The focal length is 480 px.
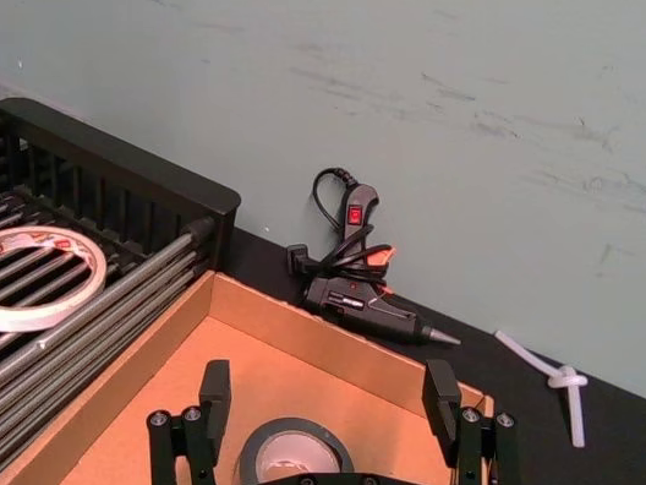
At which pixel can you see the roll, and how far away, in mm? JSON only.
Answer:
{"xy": [294, 454], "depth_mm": 254}

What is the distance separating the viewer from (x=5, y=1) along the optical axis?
1.434 feet

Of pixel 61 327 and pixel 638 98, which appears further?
pixel 638 98

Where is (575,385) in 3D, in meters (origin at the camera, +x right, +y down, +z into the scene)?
(0.185, 0.104, 0.357)

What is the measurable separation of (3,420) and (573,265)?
1.186 ft

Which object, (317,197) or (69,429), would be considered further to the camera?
(317,197)

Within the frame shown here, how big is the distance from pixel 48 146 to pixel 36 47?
17.0cm

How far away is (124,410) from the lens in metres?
0.273

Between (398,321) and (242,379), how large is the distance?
0.407 feet

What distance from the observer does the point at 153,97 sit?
1.388 feet

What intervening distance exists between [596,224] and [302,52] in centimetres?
24.5

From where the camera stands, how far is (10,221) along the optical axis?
36.5 cm

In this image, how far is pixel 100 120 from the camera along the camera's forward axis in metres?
0.457

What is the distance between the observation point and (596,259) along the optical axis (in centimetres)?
35.0

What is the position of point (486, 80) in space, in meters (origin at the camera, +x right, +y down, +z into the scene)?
(0.109, -0.109, 0.321)

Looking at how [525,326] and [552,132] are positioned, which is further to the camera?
[525,326]

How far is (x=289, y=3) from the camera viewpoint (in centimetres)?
34.4

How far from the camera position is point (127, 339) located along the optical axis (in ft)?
0.886
